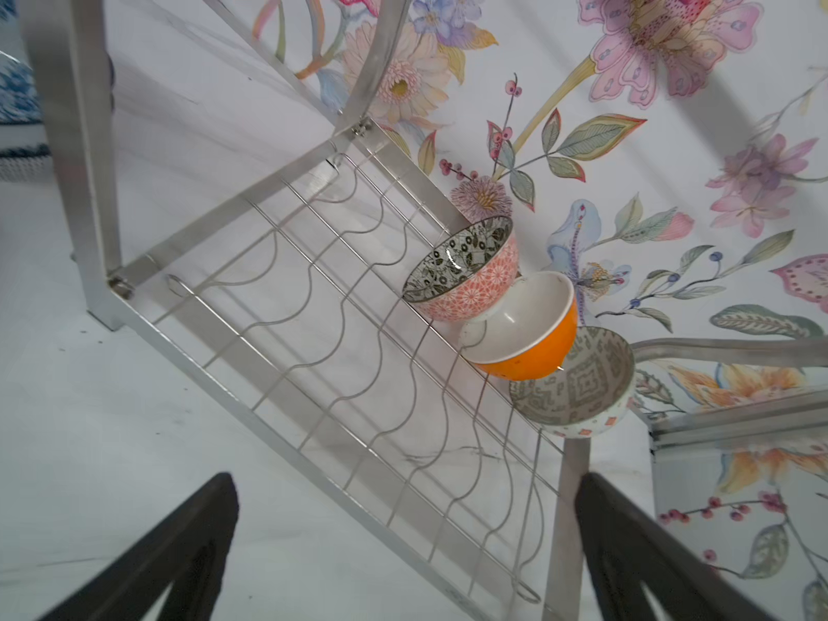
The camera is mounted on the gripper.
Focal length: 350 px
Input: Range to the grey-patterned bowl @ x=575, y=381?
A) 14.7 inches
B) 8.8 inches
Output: A)
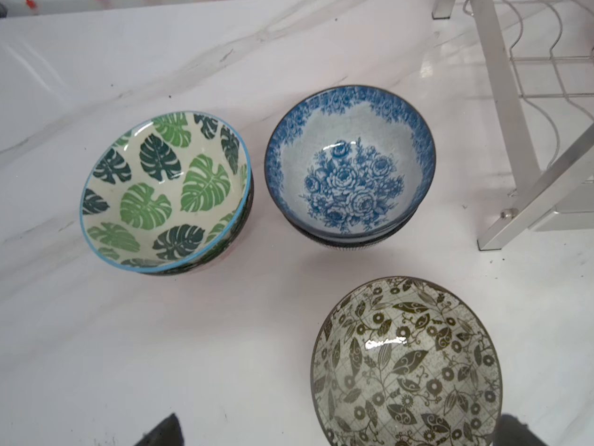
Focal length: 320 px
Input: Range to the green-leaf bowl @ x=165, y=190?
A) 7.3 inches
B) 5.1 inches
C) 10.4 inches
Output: C)
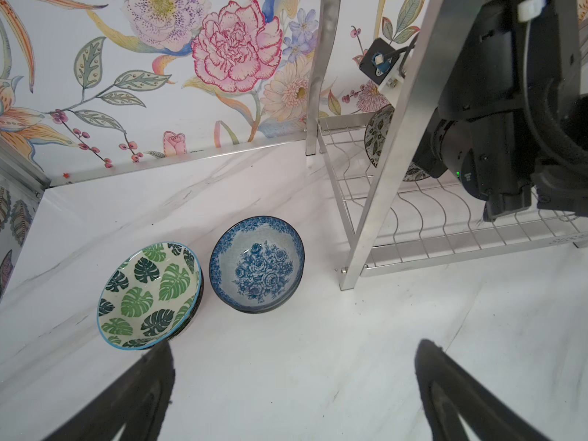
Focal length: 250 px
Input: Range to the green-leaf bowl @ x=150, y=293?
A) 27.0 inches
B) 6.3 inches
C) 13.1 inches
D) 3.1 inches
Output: C)
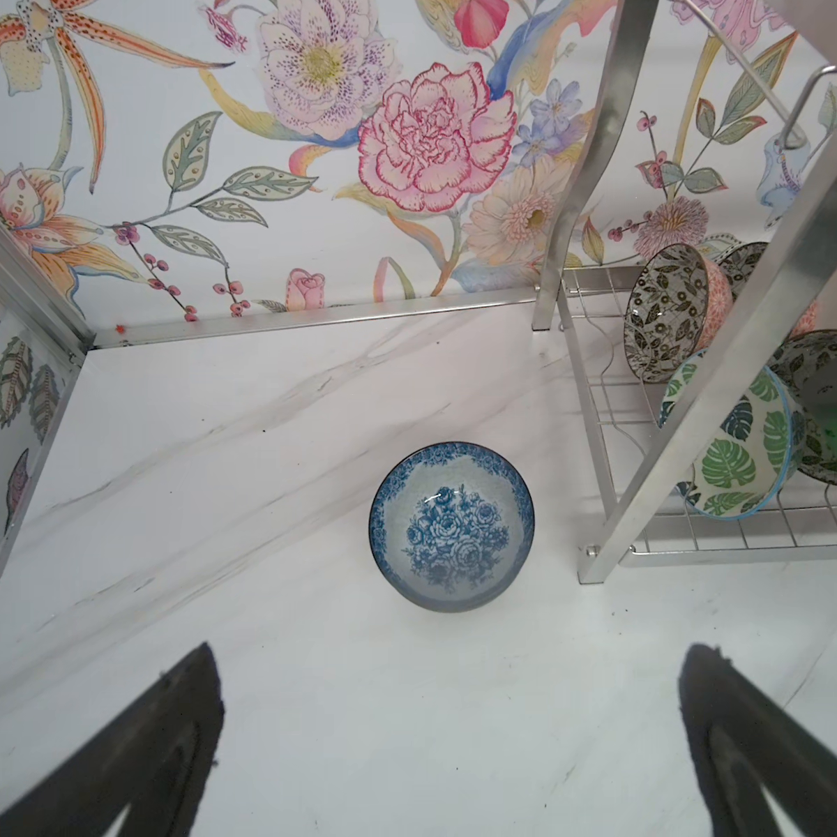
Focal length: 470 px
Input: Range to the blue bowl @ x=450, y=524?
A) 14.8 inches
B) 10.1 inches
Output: A)
